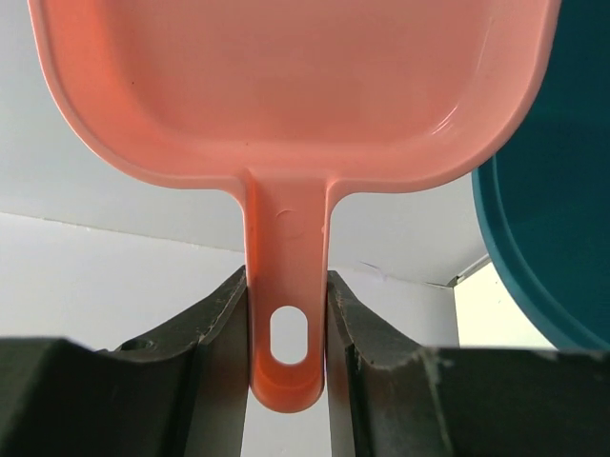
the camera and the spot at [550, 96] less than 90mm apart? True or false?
False
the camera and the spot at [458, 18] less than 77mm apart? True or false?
False
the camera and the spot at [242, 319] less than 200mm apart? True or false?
True
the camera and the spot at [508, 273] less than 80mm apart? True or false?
False
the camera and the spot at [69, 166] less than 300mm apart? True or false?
False
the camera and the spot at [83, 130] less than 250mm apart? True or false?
True
